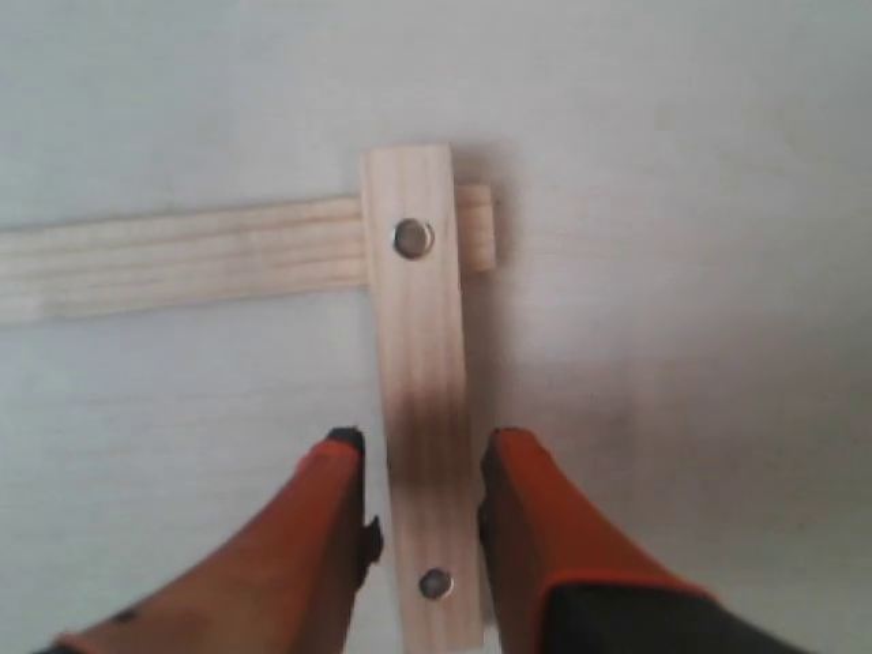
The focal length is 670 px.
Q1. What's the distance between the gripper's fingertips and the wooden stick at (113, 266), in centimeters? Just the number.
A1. 7.6

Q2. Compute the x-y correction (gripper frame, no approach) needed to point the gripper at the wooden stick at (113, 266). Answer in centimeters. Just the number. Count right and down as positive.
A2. [-6.4, -3.0]

